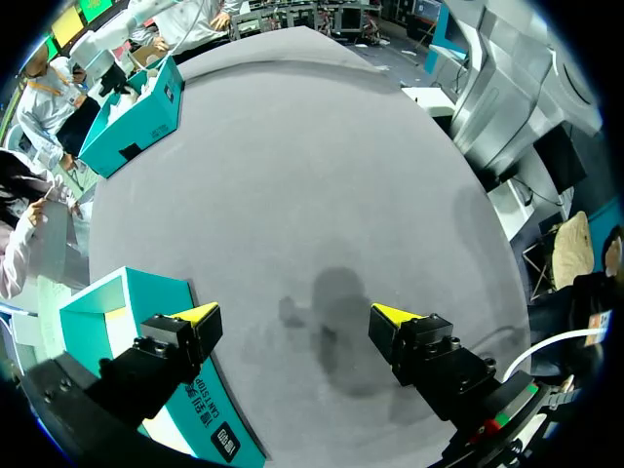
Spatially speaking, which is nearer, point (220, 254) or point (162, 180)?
point (220, 254)

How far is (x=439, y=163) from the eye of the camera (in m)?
0.34

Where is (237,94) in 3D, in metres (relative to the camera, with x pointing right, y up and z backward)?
(-0.184, 0.377, -0.442)

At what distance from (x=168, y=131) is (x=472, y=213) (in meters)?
0.73

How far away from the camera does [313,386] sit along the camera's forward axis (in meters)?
0.24

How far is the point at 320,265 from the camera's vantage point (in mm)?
298

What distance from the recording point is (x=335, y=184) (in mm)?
337

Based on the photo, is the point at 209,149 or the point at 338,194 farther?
the point at 209,149

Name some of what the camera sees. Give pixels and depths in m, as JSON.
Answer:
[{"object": "bench", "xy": [293, 146], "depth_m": 0.367}]

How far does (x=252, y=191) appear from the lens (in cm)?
34.1

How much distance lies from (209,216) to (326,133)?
273 mm

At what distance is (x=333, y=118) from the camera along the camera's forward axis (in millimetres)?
388

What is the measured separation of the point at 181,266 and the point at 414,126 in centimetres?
55.7

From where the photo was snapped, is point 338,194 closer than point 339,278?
No

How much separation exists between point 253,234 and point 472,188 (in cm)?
44.7

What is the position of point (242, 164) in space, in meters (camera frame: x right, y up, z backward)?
(-0.119, 0.131, -0.361)

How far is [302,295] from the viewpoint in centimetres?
28.6

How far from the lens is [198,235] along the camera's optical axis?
32.2 cm
